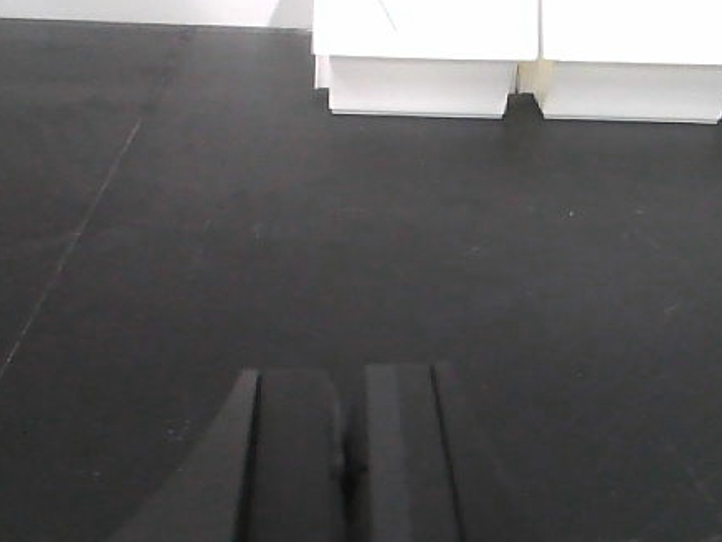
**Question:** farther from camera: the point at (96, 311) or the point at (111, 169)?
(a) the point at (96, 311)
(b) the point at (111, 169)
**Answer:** b

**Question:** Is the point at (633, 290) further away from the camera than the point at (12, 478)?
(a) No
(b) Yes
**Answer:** b

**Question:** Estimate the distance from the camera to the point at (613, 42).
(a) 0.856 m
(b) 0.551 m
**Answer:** b

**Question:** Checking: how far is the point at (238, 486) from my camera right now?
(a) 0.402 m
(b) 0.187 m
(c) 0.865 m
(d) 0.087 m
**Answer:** d

